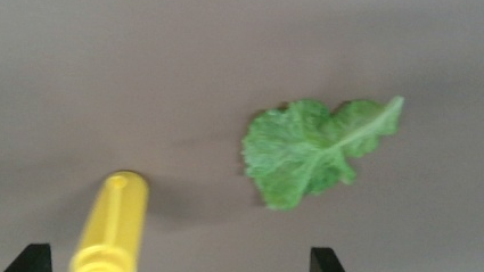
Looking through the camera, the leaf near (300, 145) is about 45.5cm away.
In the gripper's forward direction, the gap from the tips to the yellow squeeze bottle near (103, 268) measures 16.0cm.
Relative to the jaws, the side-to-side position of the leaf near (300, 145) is 10.2cm right.
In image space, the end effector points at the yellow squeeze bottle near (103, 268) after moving down.
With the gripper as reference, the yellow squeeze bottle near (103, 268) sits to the left.
